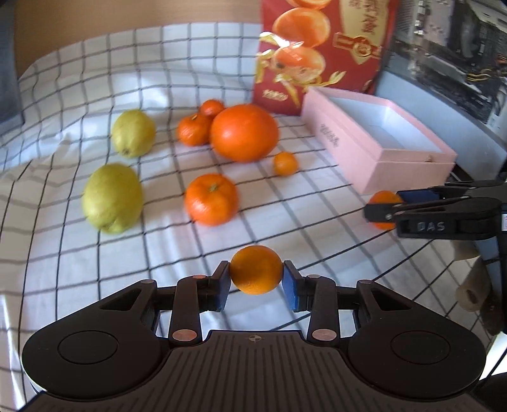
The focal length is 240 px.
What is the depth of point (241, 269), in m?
0.14
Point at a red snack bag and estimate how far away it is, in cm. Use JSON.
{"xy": [330, 43], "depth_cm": 30.2}
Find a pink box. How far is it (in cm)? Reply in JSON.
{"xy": [382, 149], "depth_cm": 21.8}
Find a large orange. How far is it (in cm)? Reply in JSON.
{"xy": [243, 135], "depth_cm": 24.0}
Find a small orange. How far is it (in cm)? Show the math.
Position in the image: (256, 268)
Edges: (256, 245), (256, 294)
Apparent size = 294 − 245 = 49 px
Real size ≈ 3.0 cm
Distance from the camera = focal length × real size / apparent size = 240 × 3.0 / 49 = 14.7 cm
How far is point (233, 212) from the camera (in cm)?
20.2
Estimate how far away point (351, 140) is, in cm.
26.6
